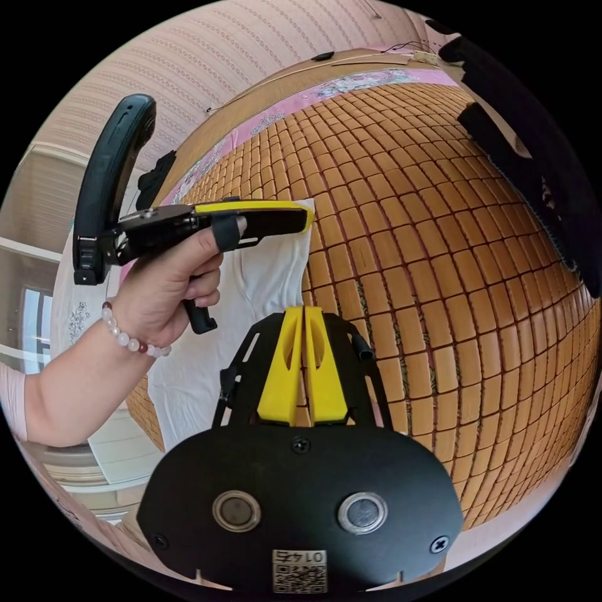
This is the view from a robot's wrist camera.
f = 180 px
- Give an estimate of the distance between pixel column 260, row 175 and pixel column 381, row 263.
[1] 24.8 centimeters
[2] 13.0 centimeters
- 1
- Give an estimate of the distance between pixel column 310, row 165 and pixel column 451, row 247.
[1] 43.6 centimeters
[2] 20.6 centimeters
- 2
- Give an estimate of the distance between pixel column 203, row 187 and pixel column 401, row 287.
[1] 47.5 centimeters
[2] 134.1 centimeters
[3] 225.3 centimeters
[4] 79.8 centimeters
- 1
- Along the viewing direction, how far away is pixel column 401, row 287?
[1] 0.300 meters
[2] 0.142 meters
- 2
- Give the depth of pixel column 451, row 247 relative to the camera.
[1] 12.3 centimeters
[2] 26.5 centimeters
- 1
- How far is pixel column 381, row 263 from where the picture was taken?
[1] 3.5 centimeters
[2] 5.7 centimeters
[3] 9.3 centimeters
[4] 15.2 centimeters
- 4
